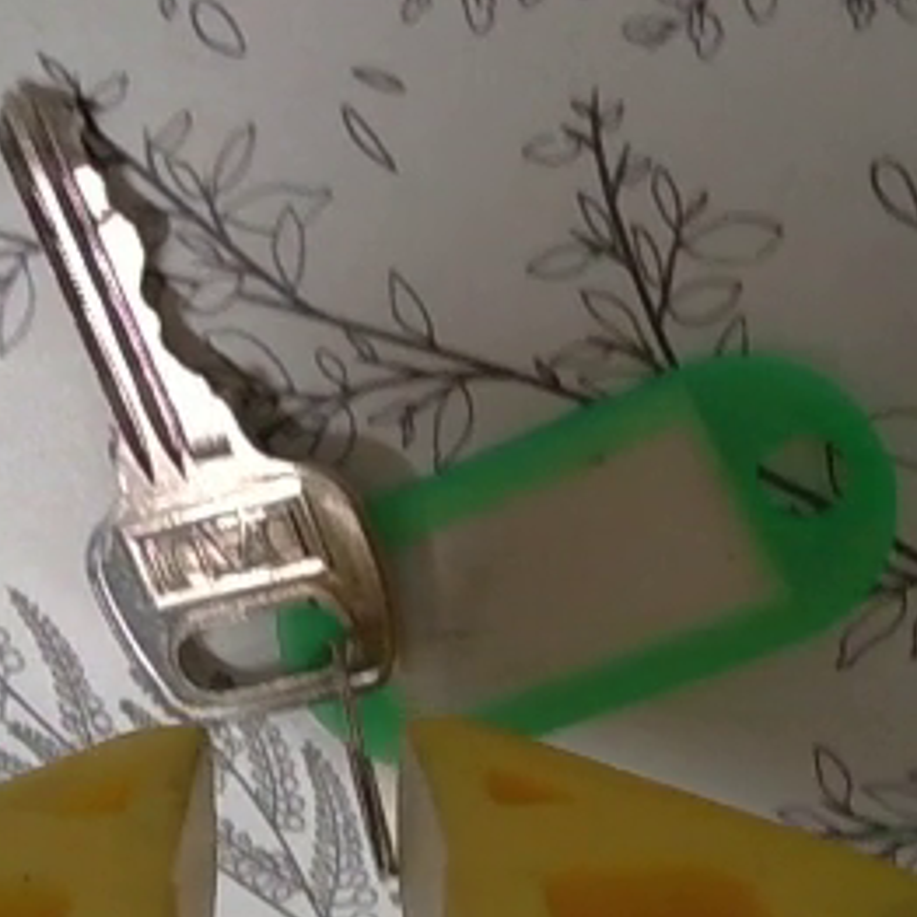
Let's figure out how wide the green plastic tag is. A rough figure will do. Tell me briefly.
Something like 2 centimeters.
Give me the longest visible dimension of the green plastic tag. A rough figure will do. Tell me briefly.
Probably 4 centimeters.
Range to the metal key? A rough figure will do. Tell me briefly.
It's 11 centimeters away.
